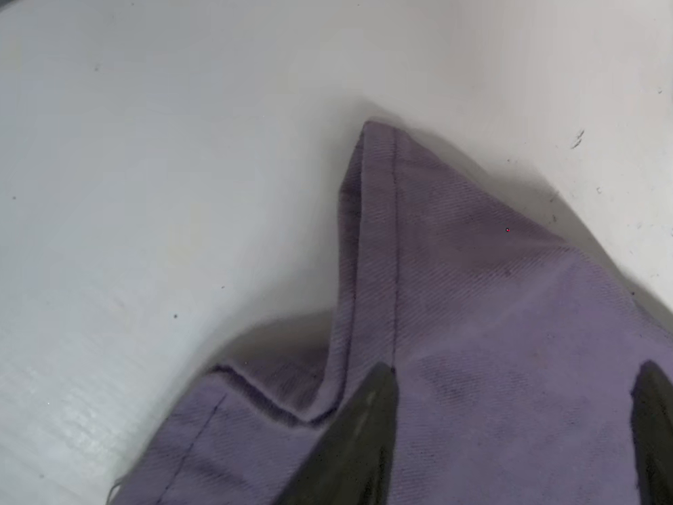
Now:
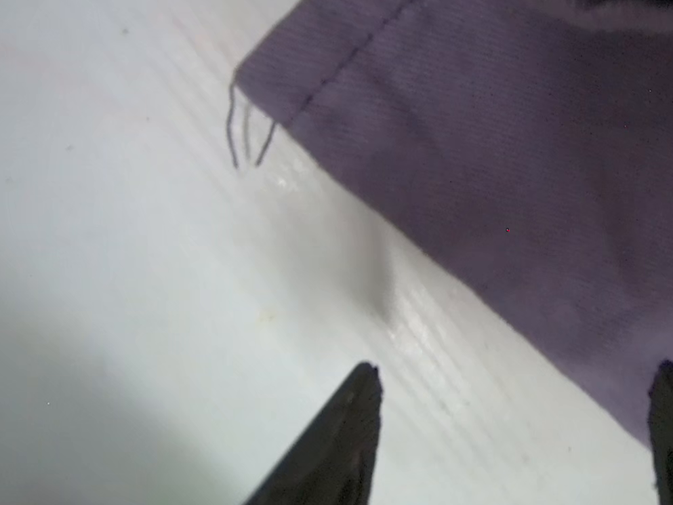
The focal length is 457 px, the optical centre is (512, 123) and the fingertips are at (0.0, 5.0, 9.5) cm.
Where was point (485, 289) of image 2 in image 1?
out of view
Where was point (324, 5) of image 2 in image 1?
[161, 445]
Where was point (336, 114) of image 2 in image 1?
[177, 501]
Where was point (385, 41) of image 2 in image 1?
[202, 442]
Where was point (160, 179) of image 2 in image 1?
out of view
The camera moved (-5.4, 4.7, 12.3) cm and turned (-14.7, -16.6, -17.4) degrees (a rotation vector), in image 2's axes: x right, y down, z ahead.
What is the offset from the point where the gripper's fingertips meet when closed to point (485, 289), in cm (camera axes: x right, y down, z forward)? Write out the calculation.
Match in image 1: out of view, so can't triangulate
Depth by eye ≈ 11.2 cm
Right of the camera ≈ -0.7 cm
Down from the camera ≈ 3.8 cm
From the fingertips = (right, down, depth) - fingertips = (-0.7, 3.8, 11.2) - (0.0, 5.0, 9.5) = (-0.7, -1.2, 1.7) cm
Is that point where the fingertips would close? no
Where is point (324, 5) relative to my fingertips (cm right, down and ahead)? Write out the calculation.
Match in image 1: (161, 445)
Lens distortion: small, but non-square pixels can throw off triangulation
Depth by eye ≈ 9.0 cm
Right of the camera = (x - centre x) * depth / focal length = (324 - 512) * 9.0 / 457 = -3.7 cm
Down from the camera = (y - centre y) * depth / focal length = (5 - 123) * 9.0 / 457 = -2.3 cm
From the fingertips = (right, down, depth) - fingertips = (-3.7, -2.3, 9.0) - (0.0, 5.0, 9.5) = (-3.7, -7.3, -0.5) cm
Is that point where the fingertips would close? no
